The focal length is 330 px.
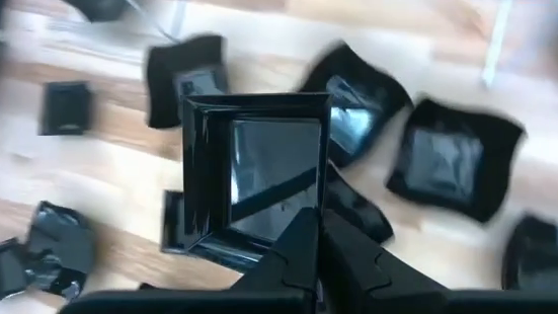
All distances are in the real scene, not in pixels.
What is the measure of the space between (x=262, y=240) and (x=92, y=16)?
0.386 m

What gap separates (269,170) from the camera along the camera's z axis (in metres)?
0.136

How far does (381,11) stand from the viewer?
31.8 centimetres

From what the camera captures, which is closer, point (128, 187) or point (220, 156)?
point (220, 156)

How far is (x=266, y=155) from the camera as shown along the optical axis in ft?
0.448

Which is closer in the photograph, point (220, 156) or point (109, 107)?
point (220, 156)

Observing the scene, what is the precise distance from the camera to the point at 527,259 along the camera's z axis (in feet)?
0.831

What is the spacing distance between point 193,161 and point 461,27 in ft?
0.925

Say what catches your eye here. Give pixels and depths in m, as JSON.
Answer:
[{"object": "square black plate", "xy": [255, 164], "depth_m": 0.139}]

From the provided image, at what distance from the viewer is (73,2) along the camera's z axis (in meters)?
0.387

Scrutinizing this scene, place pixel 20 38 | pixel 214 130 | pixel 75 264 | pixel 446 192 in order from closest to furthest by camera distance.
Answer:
pixel 214 130 → pixel 446 192 → pixel 75 264 → pixel 20 38

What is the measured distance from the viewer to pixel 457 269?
0.917 ft

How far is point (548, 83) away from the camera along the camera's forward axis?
0.894 ft

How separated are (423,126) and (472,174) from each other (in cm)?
5.5

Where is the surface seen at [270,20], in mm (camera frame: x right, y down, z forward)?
(-8, -144, 351)

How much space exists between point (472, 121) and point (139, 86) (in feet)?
1.147

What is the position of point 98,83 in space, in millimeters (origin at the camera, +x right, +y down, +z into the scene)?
(-220, -89, 406)

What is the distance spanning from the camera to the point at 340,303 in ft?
0.243
